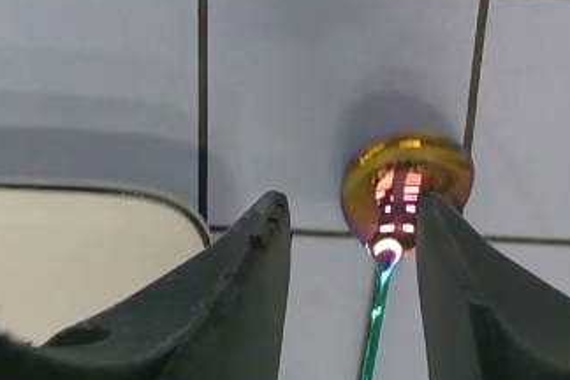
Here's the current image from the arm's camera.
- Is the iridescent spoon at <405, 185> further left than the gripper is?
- no
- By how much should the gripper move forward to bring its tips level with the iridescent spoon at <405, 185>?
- 3.1 cm
